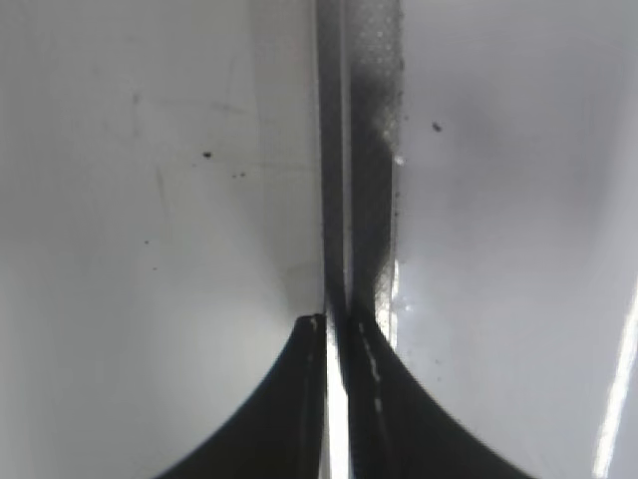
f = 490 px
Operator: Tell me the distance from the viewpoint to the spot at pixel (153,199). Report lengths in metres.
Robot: Estimated at 0.112 metres.
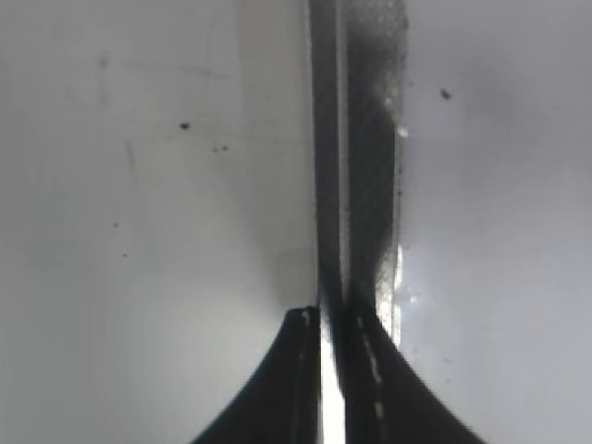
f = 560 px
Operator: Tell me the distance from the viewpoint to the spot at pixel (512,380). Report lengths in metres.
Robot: Estimated at 0.130 metres.
